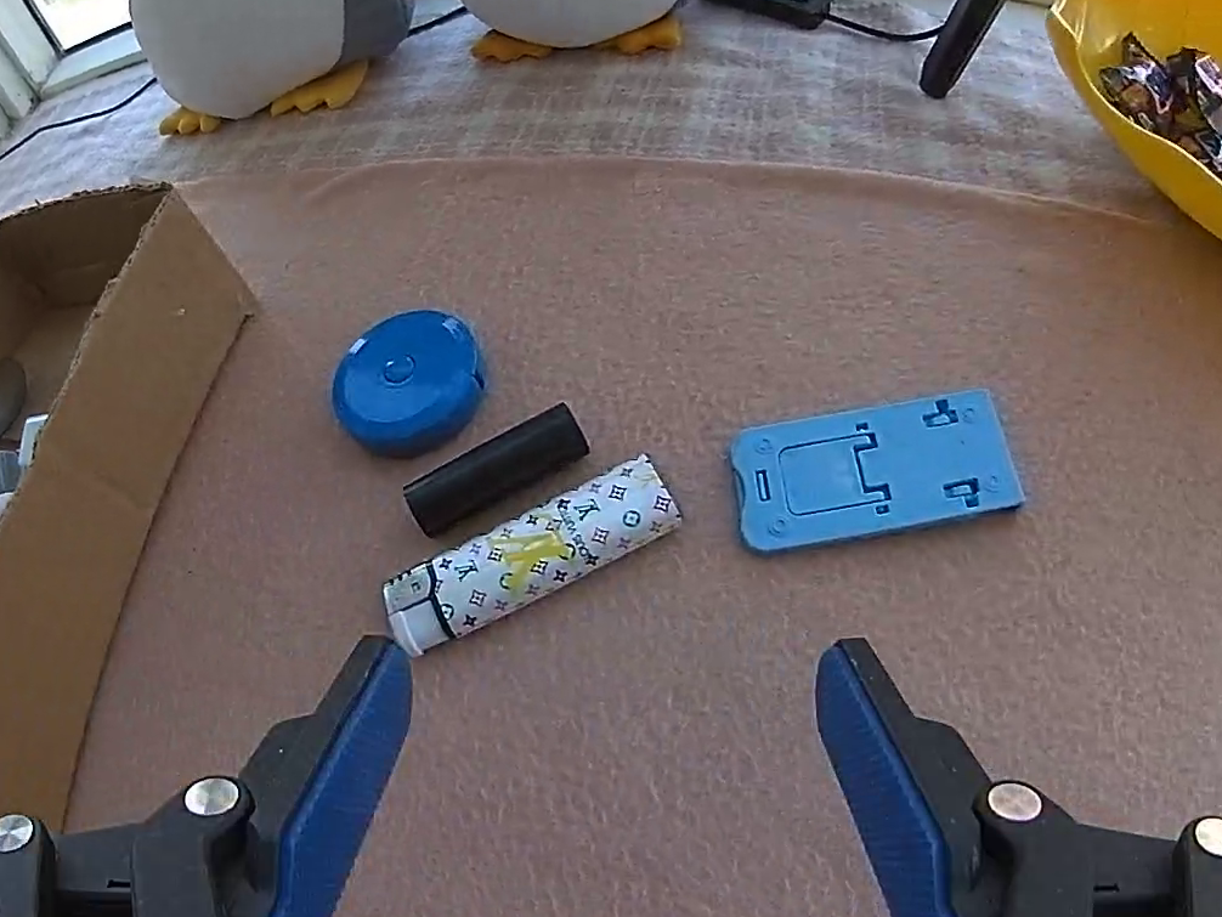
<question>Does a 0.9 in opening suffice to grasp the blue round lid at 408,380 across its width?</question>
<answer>no</answer>
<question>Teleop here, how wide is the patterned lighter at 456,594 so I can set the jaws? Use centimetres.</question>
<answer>2.2 cm</answer>
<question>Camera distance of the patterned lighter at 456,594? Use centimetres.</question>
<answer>19.0 cm, roughly.</answer>
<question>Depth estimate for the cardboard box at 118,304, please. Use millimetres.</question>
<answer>I'd say 199 mm.</answer>
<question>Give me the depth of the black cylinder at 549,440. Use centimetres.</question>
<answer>The camera is 20.4 cm from the black cylinder at 549,440.</answer>
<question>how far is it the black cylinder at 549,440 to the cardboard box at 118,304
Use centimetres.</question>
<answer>I'd say 14.8 cm.</answer>
